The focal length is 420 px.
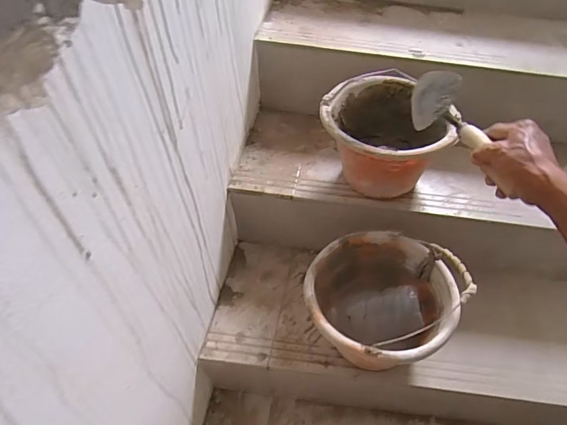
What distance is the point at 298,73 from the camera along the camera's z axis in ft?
3.036

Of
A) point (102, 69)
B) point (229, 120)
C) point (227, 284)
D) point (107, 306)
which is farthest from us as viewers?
point (227, 284)

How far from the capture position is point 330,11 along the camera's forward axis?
0.956m

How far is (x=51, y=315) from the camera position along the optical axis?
406mm

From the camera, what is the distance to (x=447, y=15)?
980 millimetres

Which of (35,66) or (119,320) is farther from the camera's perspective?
(119,320)

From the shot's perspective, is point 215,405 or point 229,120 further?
point 215,405

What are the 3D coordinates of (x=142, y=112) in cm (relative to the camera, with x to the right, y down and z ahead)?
(-15.9, -11.5, 51.3)

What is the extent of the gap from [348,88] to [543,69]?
15.81 inches

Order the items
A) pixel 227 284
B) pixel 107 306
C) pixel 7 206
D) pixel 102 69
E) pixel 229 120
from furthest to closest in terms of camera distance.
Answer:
pixel 227 284, pixel 229 120, pixel 107 306, pixel 102 69, pixel 7 206

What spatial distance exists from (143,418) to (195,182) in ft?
1.129

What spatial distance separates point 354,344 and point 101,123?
45.1 centimetres

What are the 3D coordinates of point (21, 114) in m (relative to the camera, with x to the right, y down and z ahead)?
(-0.193, -0.073, 0.344)

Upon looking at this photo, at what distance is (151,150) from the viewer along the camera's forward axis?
0.544m

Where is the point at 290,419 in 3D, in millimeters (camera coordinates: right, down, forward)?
(19, 437, 895)

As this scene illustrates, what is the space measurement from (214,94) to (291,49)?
10.53 inches

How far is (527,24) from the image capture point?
96.0cm

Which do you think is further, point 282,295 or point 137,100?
point 282,295

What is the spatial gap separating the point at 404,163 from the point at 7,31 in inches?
22.29

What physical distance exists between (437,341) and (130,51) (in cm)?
57.5

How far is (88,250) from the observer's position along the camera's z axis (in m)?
0.448

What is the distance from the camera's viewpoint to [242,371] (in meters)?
0.943

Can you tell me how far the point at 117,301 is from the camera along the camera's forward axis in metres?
0.510
